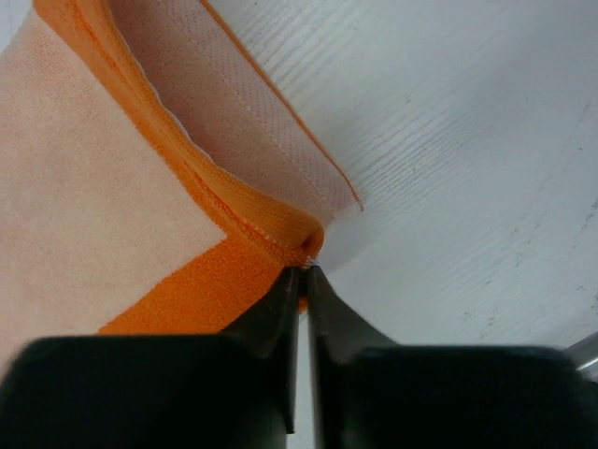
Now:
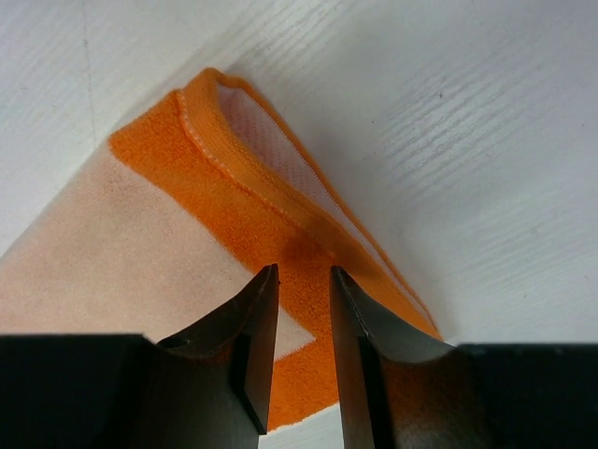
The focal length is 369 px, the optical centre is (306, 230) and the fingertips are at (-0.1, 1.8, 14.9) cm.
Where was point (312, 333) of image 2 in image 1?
[222, 229]
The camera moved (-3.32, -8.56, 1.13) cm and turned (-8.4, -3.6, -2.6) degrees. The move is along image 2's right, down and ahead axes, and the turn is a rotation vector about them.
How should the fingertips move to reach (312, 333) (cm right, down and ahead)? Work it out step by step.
Match in image 1: (222, 229)
Lens distortion: small
With the camera's turn undone = (222, 229) rotated by (8.4, 3.6, 2.6) degrees = (247, 172)
Shift in y = 172 - 333 = -161 px
Pixels from centre = 172 - 230 = -58 px
Depth = (focal length * move down - pixels from centre * move ahead) / shift = (369 * (-8.56) - (-58) * 1.13) / (-161) = (-3158.64 - (-65.54)) / (-161) = -3093.1 / (-161) = 19.2 cm
Right of the camera = (x - centre x) * depth / focal length = (312 - 306) * 19.2 / 369 = 0.3 cm
Down from the camera = (y - centre y) * depth / focal length = (333 - 230) * 19.2 / 369 = 5.4 cm
From the fingertips = (right, down, depth) - fingertips = (0.3, 5.4, 19.2) - (-0.1, 1.8, 14.9) = (0.4, 3.6, 4.3) cm
Would closing now pinch that exact spot? no
